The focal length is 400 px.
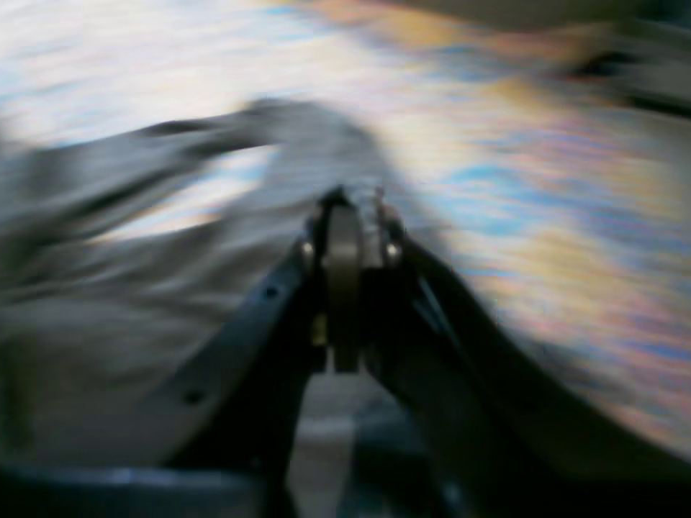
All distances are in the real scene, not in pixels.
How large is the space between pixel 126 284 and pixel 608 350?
0.363m

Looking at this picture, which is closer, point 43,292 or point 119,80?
point 43,292

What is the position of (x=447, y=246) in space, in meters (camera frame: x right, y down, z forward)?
(0.090, -0.011, 0.344)

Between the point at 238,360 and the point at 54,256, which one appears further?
the point at 54,256

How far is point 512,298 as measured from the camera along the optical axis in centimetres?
31.9

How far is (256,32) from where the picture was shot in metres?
0.509

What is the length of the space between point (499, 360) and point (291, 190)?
31.1cm

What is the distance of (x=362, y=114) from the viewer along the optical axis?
17.39 inches

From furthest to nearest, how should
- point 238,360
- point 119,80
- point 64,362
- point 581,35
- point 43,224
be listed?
point 581,35
point 119,80
point 43,224
point 64,362
point 238,360

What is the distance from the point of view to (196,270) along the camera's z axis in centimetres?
29.1

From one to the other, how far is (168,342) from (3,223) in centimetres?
15.7

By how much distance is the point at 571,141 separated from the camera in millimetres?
481

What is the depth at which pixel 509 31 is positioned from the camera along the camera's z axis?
0.600 m

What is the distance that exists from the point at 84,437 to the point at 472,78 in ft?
1.931

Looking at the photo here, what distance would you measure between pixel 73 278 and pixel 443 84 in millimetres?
459

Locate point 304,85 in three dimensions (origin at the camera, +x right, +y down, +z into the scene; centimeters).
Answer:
(-4.6, -19.9, 45.5)

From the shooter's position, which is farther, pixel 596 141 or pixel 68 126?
pixel 596 141

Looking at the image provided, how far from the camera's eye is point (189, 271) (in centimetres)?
29.0

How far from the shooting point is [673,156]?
1.642 ft

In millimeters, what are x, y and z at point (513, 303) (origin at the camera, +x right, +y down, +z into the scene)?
(138, 36, 317)

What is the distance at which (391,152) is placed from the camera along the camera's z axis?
40.9 centimetres

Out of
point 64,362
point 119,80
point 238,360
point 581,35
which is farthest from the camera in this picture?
point 581,35

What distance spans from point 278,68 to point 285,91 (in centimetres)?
4.7
